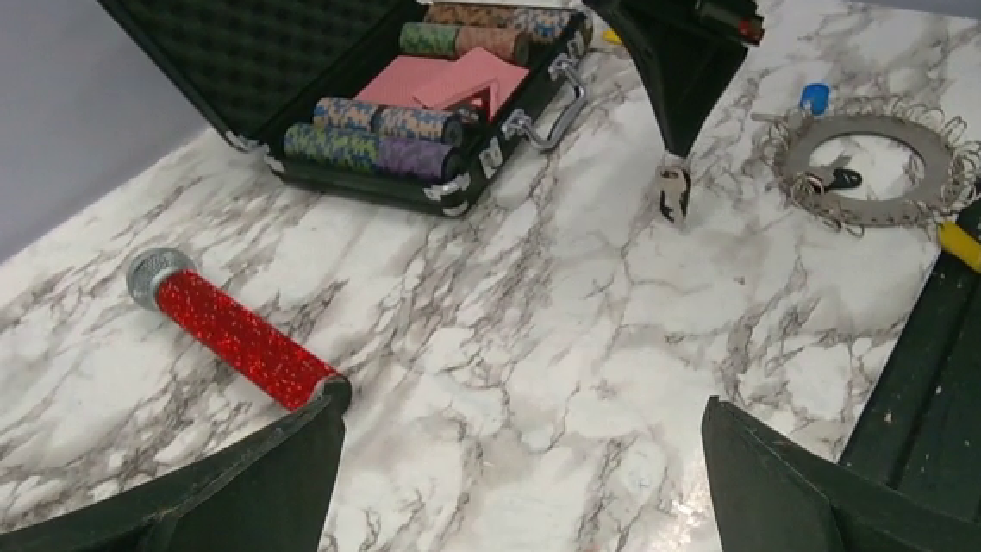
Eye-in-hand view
<question>What is the separation between the fingertips and the yellow-tagged key @ (956, 242)?</question>
<answer>Approx. 17.2 in.</answer>
